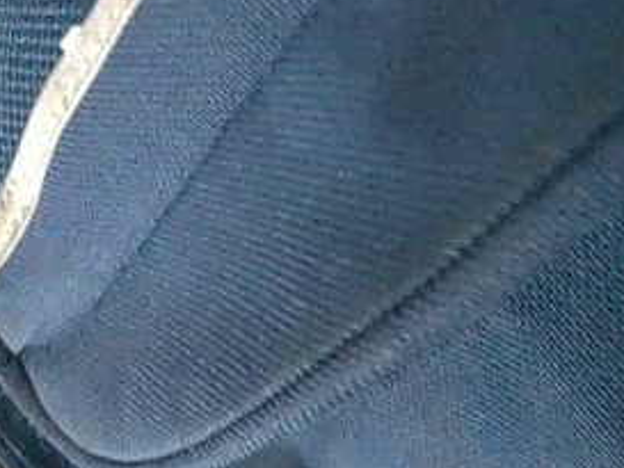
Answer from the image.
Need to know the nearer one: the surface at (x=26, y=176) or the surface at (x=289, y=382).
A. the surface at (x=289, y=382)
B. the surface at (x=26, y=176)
A

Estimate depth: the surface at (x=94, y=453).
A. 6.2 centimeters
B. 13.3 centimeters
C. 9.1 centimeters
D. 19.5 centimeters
B

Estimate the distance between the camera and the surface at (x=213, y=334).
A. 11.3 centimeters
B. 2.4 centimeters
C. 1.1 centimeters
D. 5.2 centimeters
A

